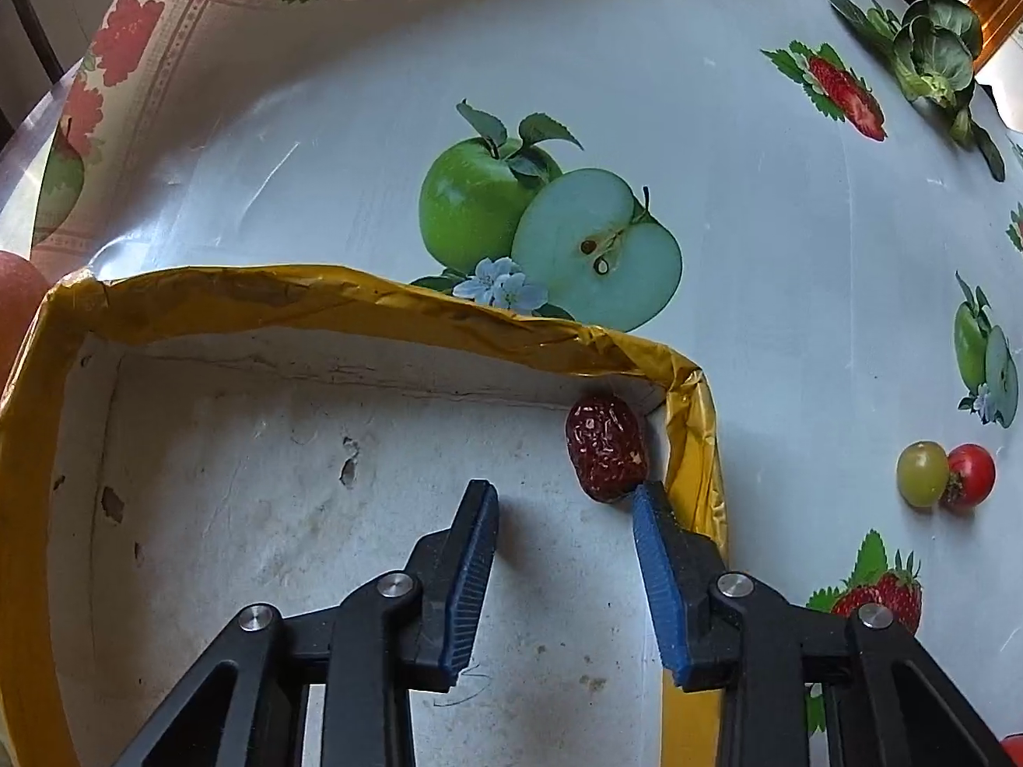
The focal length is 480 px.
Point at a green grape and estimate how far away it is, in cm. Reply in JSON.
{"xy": [923, 472], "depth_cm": 14.7}
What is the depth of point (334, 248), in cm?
13.9
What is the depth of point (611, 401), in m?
0.125
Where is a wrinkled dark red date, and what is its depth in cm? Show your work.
Location: (603, 430)
Endpoints: (593, 394), (619, 498)
Size in pixels = √((619 - 593)² + (498 - 394)²) = 107 px
True size ≈ 2.8 cm
Distance from the camera = focal length · true size / size in pixels = 480 · 2.8 / 107 = 12.6 cm
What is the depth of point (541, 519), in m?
0.127
